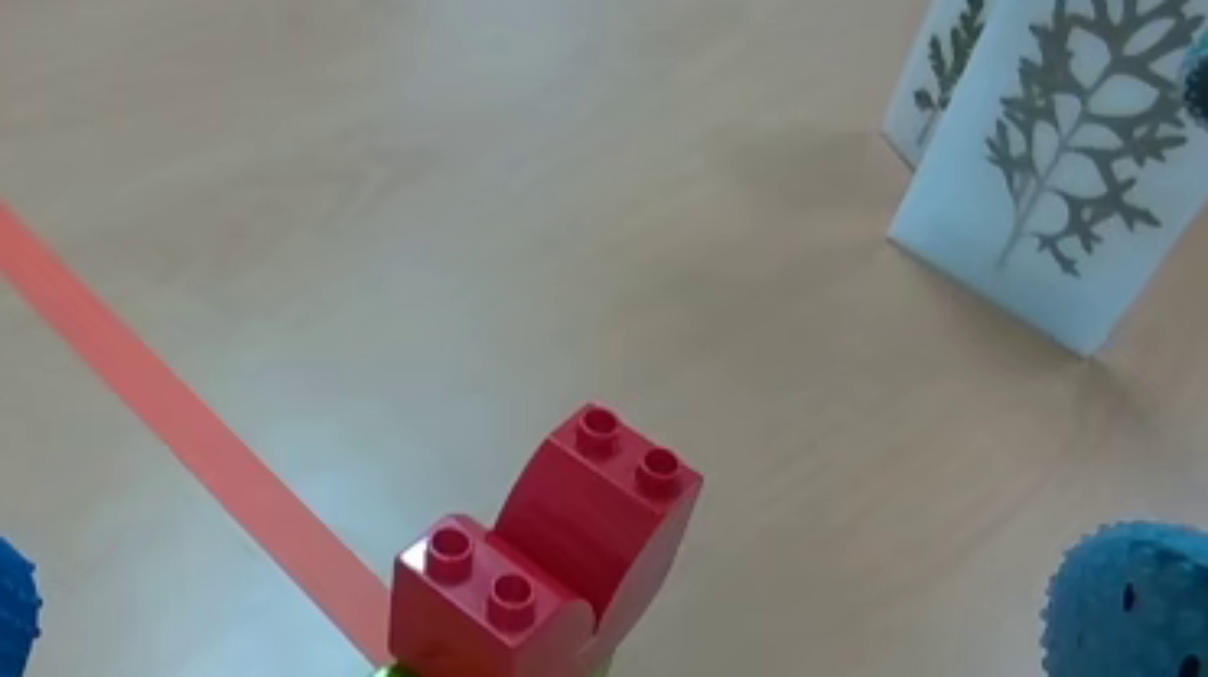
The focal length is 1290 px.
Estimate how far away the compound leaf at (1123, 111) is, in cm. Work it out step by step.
True span ~ 5.4 cm
Endpoints: (1016, 74), (1185, 133)
Span in pixels = sqrt((1185 - 1016)**2 + (133 - 74)**2) = 179 px
Distance from the camera = focal length * true span / span in pixels = 1290 * 5.4 / 179 = 38.9 cm
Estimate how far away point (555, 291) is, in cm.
42.8
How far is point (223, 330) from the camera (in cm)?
40.3
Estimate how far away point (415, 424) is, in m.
0.387
